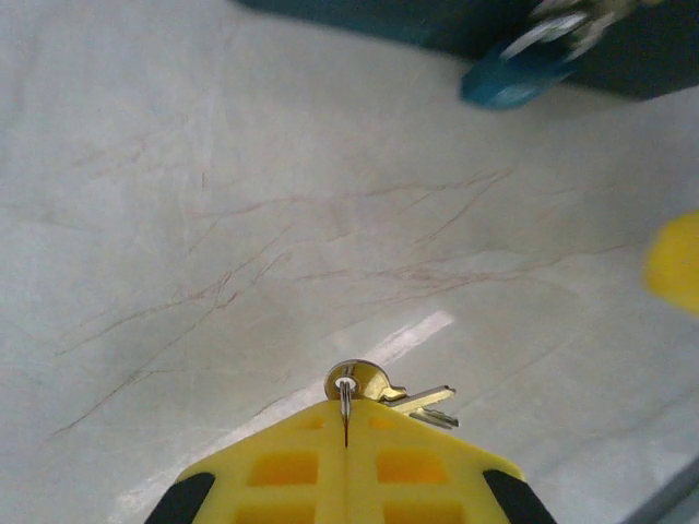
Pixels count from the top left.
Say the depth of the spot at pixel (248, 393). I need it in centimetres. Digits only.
12.8
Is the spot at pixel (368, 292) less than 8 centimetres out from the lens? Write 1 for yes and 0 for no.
0
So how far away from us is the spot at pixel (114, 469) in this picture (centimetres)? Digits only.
11.8
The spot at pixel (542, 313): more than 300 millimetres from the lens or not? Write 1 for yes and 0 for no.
0
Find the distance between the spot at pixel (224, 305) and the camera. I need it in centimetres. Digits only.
12.3
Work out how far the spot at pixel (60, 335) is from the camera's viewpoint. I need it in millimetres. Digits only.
111
